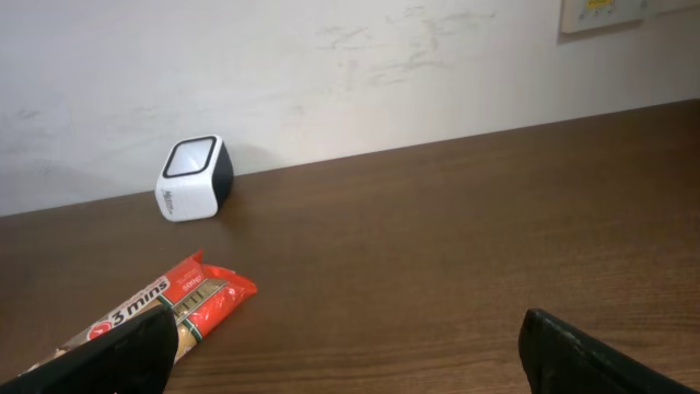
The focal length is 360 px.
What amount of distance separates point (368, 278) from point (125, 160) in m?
0.533

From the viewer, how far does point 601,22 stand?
0.531m

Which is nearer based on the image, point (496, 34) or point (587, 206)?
point (587, 206)

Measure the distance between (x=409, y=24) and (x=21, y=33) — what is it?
0.589m

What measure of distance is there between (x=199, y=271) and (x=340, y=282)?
0.456 feet

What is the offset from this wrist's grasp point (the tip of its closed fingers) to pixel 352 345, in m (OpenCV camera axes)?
(0.005, 0.087, 0.193)

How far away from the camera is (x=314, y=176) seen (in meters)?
0.584

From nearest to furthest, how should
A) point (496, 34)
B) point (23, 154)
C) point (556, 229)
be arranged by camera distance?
point (556, 229)
point (496, 34)
point (23, 154)

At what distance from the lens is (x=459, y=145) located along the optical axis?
59.2 centimetres

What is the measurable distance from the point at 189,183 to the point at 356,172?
24.9 centimetres

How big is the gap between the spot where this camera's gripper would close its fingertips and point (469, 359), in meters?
0.207

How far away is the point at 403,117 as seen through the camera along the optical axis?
0.604 m

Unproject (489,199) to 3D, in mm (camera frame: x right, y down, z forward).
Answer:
(176, 5, 437)

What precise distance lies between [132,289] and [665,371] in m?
0.488

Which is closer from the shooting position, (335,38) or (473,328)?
(473,328)

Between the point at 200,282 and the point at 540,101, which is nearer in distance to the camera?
the point at 200,282

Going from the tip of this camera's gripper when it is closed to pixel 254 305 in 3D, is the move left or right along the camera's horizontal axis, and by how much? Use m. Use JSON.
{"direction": "left", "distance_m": 0.091}

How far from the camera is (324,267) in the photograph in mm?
381

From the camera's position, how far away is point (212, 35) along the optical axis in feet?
1.763

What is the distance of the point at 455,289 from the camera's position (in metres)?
0.321

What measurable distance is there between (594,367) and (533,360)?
0.023 metres

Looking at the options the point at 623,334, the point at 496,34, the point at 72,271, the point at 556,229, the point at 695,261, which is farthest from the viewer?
the point at 496,34

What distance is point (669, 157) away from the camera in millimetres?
451

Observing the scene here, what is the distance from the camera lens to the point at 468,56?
21.85 inches

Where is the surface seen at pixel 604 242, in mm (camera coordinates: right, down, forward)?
(248, 45, 339)

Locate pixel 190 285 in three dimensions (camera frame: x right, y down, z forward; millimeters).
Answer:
(-147, 85, 334)

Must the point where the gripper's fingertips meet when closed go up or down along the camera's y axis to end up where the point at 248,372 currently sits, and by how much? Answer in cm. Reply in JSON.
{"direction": "down", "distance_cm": 10.7}
